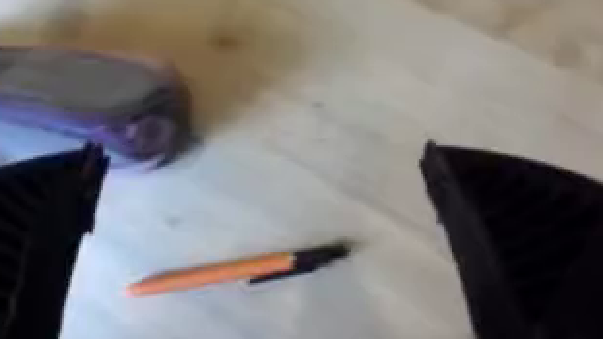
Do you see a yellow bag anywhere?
no
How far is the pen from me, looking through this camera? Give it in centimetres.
45.3 cm
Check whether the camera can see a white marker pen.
no
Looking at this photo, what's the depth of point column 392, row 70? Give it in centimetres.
46.1 cm
